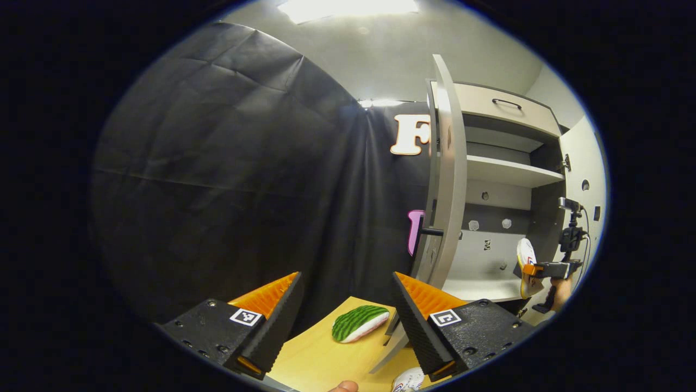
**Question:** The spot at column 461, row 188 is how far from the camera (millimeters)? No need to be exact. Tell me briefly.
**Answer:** That's 165 mm.

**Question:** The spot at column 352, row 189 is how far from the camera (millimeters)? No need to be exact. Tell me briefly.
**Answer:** That's 1045 mm.

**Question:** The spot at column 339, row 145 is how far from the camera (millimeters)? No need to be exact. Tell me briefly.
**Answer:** That's 884 mm.

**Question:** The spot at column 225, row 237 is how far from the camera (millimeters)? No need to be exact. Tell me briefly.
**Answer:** That's 369 mm.

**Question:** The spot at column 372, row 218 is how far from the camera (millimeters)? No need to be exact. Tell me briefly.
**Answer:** That's 1089 mm.

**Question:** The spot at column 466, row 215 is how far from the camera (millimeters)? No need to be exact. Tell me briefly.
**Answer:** That's 550 mm.

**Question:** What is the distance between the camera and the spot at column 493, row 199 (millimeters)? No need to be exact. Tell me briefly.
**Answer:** About 509 mm from the camera.

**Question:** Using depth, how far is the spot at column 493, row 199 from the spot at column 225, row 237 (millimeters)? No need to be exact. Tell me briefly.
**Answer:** Roughly 914 mm.

